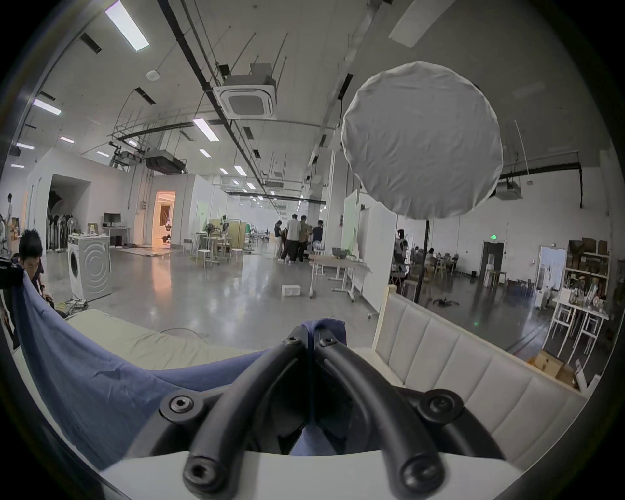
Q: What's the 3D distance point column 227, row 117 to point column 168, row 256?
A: About 4.59m.
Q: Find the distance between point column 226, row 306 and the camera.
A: Roughly 2.46m from the viewpoint.
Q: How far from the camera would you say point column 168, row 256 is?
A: It's roughly 4.80m from the lens.
